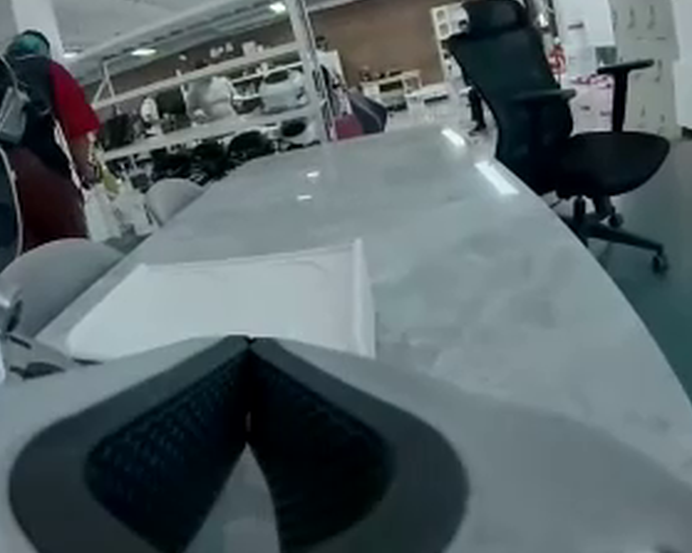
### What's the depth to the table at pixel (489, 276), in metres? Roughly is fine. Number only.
0.40

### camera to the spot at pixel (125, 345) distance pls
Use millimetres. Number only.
273

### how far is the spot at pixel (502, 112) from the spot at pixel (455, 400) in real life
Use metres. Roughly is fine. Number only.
1.52

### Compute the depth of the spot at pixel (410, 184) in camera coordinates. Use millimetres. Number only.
671

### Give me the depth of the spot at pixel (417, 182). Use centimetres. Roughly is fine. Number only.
68

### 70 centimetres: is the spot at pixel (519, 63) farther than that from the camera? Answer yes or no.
Yes

